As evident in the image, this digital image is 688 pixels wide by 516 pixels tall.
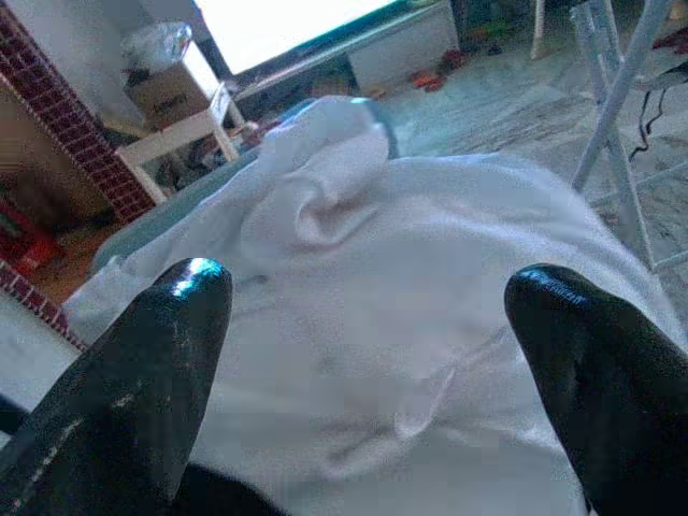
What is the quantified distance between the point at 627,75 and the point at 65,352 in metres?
1.354

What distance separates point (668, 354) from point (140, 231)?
486 mm

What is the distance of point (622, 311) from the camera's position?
0.070 metres

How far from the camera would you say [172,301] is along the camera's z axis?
2.99 inches

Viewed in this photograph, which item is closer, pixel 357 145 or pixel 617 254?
pixel 617 254

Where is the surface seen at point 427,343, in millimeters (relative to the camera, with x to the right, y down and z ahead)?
(35, 37, 194)

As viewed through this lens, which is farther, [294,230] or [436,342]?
[294,230]

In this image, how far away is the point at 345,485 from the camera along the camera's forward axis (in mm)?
185

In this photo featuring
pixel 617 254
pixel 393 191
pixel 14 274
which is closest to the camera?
pixel 617 254

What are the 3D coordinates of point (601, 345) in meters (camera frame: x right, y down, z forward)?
(0.039, 0.013, 0.068)

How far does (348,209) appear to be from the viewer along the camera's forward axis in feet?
0.900

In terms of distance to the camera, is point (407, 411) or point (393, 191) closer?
point (407, 411)

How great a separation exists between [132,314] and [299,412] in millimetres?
137

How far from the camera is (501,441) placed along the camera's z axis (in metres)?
0.182

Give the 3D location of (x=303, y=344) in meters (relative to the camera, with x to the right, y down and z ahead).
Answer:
(-0.022, 0.042, 0.214)

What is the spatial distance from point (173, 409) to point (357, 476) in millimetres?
139

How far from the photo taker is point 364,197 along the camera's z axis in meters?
0.282

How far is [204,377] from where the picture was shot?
0.084 metres

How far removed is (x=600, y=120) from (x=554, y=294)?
73.7 centimetres

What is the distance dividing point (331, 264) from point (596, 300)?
173 mm

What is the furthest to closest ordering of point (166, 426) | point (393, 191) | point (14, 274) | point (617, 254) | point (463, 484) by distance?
point (14, 274)
point (393, 191)
point (617, 254)
point (463, 484)
point (166, 426)

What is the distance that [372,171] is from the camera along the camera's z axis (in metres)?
0.291

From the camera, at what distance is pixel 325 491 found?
0.607ft
